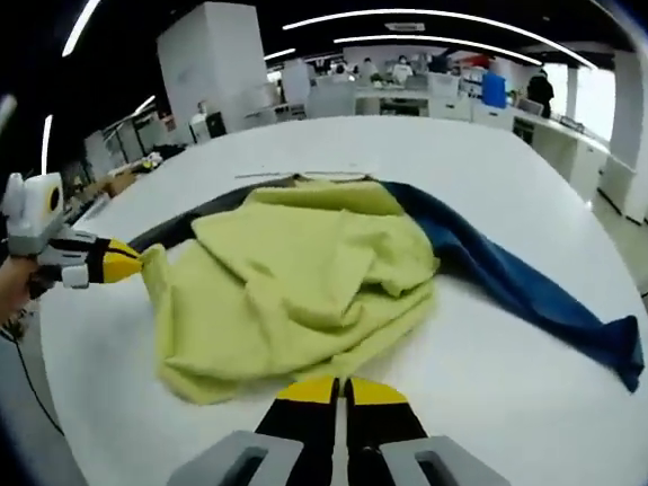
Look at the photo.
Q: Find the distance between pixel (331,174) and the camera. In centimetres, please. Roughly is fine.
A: about 40 cm
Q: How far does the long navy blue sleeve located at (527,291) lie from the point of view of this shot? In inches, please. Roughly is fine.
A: about 6 in
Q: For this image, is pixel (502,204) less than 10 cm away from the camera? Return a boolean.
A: false
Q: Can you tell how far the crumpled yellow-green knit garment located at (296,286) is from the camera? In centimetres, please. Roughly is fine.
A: about 19 cm
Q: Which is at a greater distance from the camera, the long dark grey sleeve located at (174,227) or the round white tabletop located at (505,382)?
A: the long dark grey sleeve
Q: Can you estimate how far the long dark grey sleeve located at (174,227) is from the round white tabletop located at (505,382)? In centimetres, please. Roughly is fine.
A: about 43 cm
